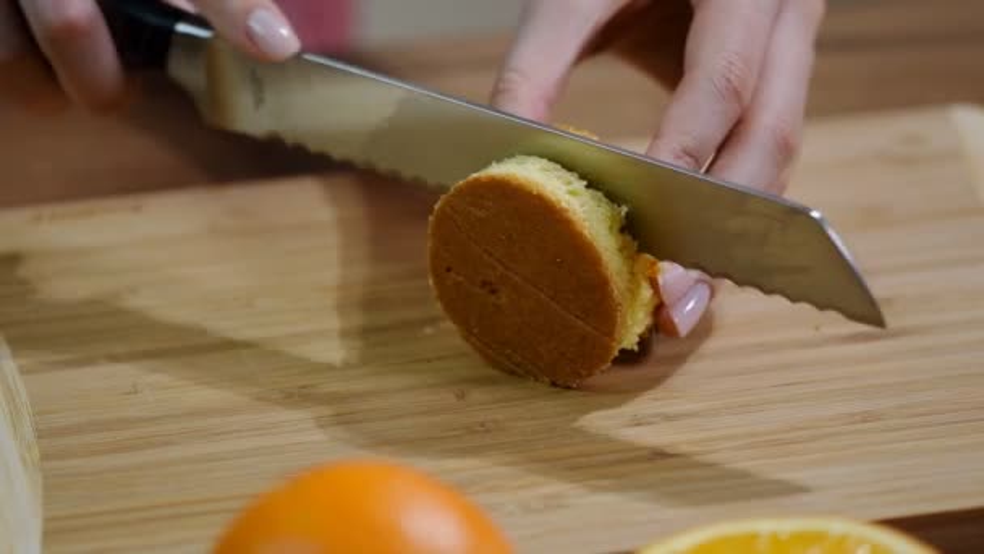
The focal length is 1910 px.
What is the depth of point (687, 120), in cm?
49.4
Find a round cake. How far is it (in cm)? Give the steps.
Location: (539, 271)
Edges: (450, 190), (633, 350)
Size in pixels = sqrt((633 - 450)^2 + (350 - 190)^2) = 243 px
True size: about 6.0 cm
Distance = focal length * true size / size in pixels = 1910 * 6.0 / 243 = 47.2 cm
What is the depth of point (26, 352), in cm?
51.7
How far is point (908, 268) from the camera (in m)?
0.54
